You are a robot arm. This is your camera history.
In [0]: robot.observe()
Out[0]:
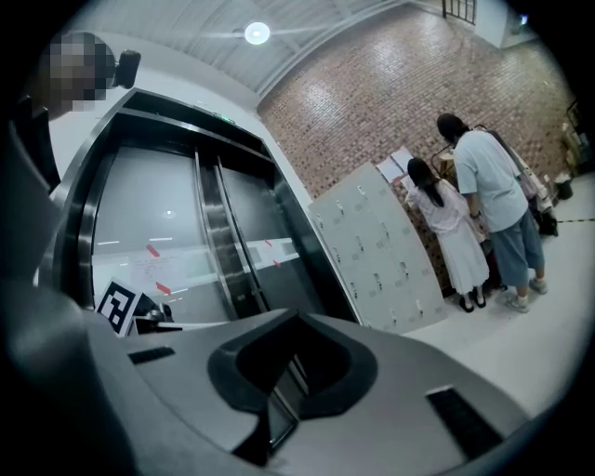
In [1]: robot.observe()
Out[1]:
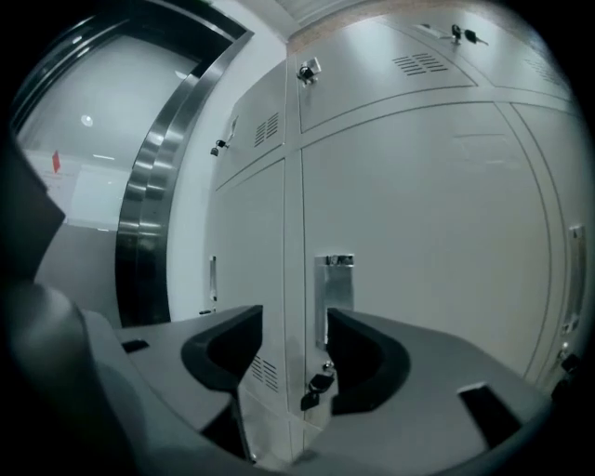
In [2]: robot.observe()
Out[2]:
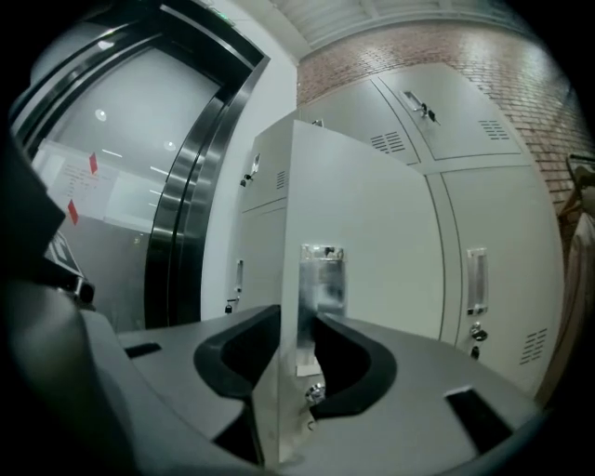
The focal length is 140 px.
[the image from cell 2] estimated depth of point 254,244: 1.4 ft.
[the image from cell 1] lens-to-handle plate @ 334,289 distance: 0.4 ft.
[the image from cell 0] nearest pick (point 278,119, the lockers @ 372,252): The lockers @ 372,252.
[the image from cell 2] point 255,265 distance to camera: 1.3 ft.
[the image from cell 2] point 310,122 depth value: 1.3 ft.
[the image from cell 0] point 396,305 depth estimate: 3.9 ft.
